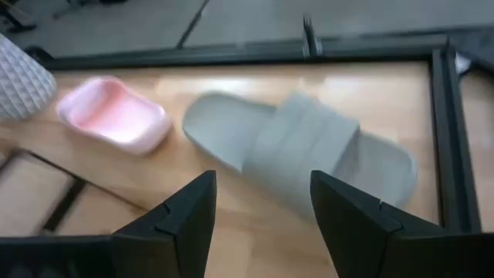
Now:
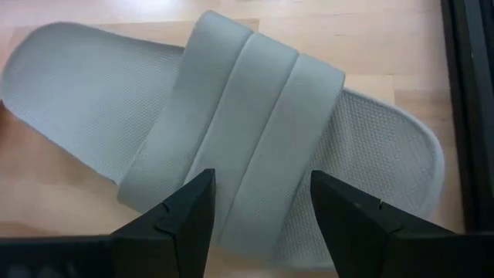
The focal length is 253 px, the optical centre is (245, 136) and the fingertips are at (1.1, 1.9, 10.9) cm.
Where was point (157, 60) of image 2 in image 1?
[262, 113]
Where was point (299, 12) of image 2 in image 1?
[341, 92]
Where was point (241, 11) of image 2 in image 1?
[308, 91]
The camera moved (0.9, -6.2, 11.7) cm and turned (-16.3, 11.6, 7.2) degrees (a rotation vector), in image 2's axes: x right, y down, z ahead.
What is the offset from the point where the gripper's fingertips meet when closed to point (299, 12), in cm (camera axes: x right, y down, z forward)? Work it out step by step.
Same point in image 1: (341, 92)
Lens distortion: small, but the shift is too small to rely on once the turn is undone
Estimated depth ≈ 16.7 cm
Right of the camera = (x - centre x) × depth / focal length = (299 - 245) × 16.7 / 253 = 3.6 cm
Down from the camera = (y - centre y) × depth / focal length = (12 - 136) × 16.7 / 253 = -8.2 cm
From the fingertips = (right, down, depth) - fingertips = (3.6, -8.2, 16.7) - (1.1, 1.9, 10.9) = (2.5, -10.1, 5.8) cm
Between the fingers? no
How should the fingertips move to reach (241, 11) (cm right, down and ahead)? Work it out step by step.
Same point in image 1: (308, 91)
Lens distortion: small
Without the rotation = (308, 91) rotated by (16.3, -11.6, -7.2) degrees = (248, 8)
Disparity in x = 248 - 241 = 7 px, too small to triangulate
Estimated depth ≈ 17.4 cm
Right of the camera = (x - centre x) × depth / focal length = (241 - 245) × 17.4 / 253 = -0.3 cm
Down from the camera = (y - centre y) × depth / focal length = (11 - 136) × 17.4 / 253 = -8.6 cm
From the fingertips = (right, down, depth) - fingertips = (-0.3, -8.6, 17.4) - (1.1, 1.9, 10.9) = (-1.4, -10.5, 6.5) cm
Between the fingers? no
